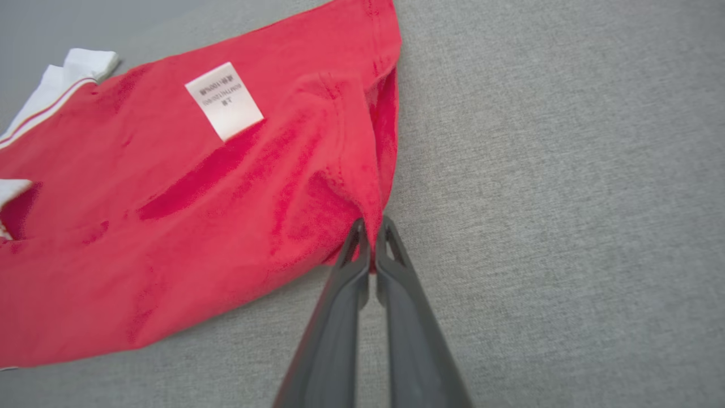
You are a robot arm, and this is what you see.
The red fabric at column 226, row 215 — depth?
Approximately 16.3cm.
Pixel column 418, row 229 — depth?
Approximately 14.3cm.
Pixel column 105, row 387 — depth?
Approximately 15.1cm.
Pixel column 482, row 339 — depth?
Approximately 12.5cm.
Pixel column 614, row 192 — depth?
Approximately 13.3cm.
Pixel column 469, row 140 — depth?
Approximately 15.4cm.
